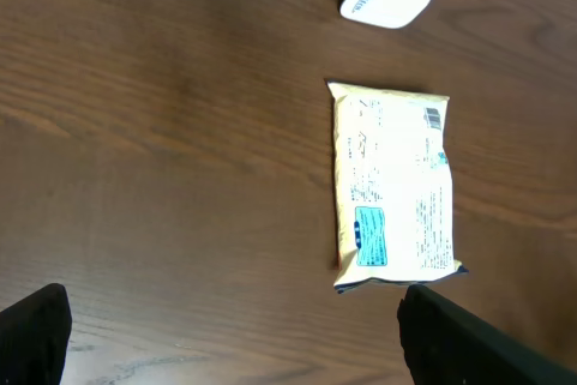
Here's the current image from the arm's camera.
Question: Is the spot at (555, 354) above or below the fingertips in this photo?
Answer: Below

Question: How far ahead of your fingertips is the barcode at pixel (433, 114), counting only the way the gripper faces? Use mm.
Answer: Approx. 309 millimetres

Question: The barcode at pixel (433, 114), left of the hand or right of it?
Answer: Right

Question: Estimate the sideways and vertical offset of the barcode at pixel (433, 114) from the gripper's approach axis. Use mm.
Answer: Right 205 millimetres, then down 51 millimetres

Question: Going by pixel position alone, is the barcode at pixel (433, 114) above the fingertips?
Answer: Yes

